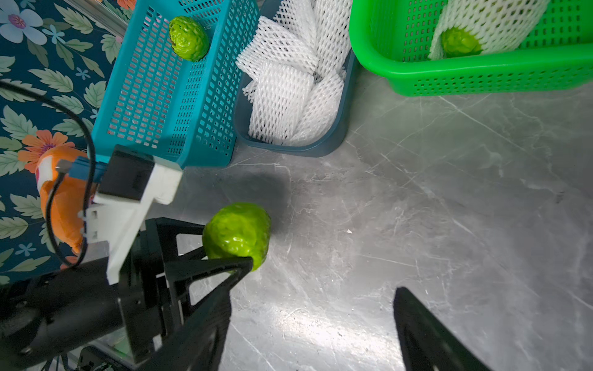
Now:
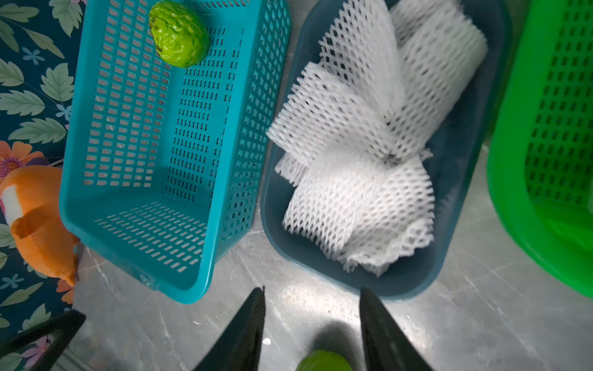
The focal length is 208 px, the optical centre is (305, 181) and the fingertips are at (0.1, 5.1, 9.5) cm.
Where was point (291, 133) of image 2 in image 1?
[251, 61]
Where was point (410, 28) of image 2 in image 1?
out of view
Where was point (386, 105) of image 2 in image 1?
[309, 39]
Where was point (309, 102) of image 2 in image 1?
[262, 42]
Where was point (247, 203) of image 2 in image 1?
[227, 137]
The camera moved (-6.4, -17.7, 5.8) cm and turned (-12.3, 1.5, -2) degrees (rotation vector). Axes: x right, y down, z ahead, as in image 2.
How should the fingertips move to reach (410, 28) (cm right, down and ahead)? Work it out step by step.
In image 1: out of view, so can't triangulate
Depth ≈ 16.0 cm
Right of the camera ≈ 8.0 cm
Down from the camera ≈ -10.9 cm
Offset = (right, down, depth) - fingertips = (8.0, -10.9, 16.0) - (0.1, 5.1, 9.5) = (7.9, -16.0, 6.5) cm
Would closing now pinch that exact spot? no
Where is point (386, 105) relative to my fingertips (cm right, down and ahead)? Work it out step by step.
In image 1: (309, 39)
Lens distortion: small
With the camera's turn undone = (309, 39) rotated by (12.3, -1.5, 2) degrees = (311, -39)
Shift in y = -39 - 105 = -144 px
Pixels from centre = -39 - 181 = -220 px
Depth = (focal length · move down - pixels from centre · move ahead) / shift = (208 · (-17.7) - (-220) · 5.8) / (-144) = (-3681.6 - (-1276)) / (-144) = -2405.6 / (-144) = 16.7 cm
Right of the camera ≈ 6.4 cm
Down from the camera ≈ -5.6 cm
Offset = (right, down, depth) - fingertips = (6.4, -5.6, 16.7) - (0.1, 5.1, 9.5) = (6.3, -10.7, 7.2) cm
Would closing now pinch that exact spot? no
